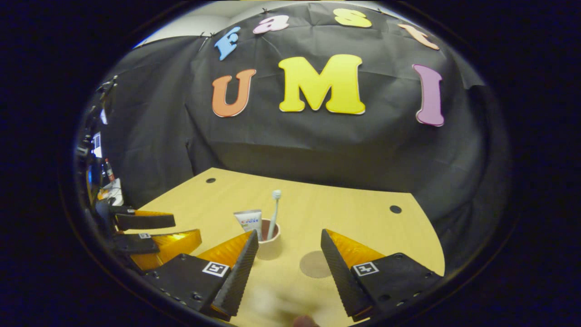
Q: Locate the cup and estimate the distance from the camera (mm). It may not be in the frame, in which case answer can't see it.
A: <269, 250>, 260 mm
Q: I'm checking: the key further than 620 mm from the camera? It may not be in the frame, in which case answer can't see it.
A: can't see it
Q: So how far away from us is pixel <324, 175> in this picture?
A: about 613 mm
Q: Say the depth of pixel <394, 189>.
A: about 529 mm
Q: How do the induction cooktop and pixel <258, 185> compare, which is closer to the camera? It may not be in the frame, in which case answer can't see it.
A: can't see it
